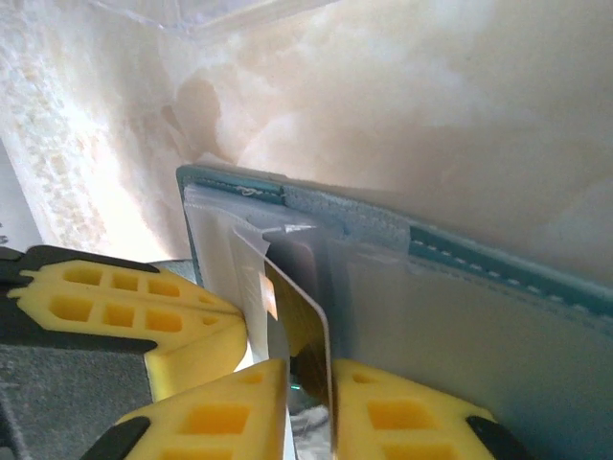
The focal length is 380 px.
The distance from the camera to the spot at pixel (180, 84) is 4.9 in.
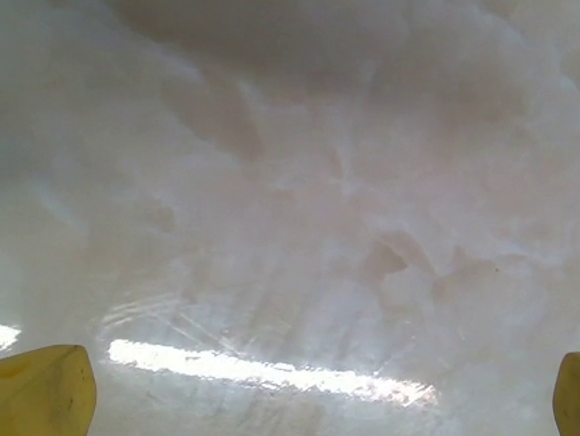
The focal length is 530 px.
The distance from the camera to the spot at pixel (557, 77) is 6.0 in.
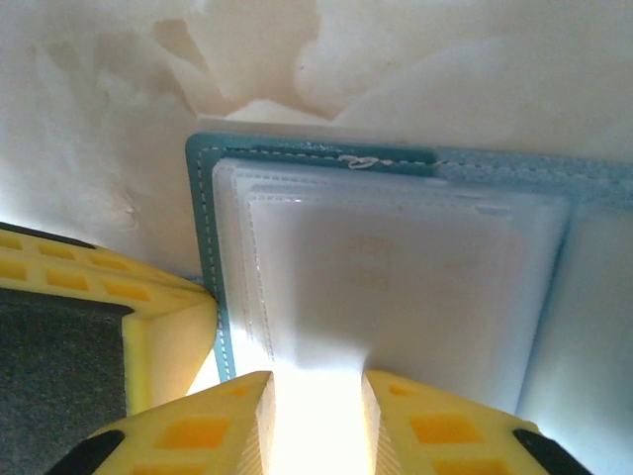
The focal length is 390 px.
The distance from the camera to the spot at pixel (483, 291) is 3.0 in.
